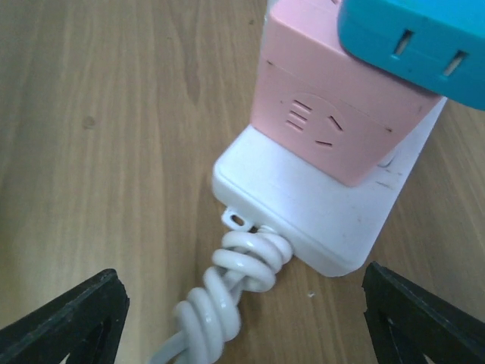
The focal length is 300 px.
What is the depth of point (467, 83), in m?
0.07
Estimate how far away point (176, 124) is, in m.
0.18
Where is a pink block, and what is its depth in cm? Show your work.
Location: (334, 109)
Opposite edges: (265, 38), (391, 150)
Span in pixels = √((391 − 265)² + (150 − 38)²) = 169 px
True span ≈ 5.9 cm
Depth = focal length × true span ÷ span in pixels = 300 × 5.9 ÷ 169 = 10.5 cm
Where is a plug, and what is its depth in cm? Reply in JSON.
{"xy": [428, 42], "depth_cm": 7.0}
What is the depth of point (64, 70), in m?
0.18
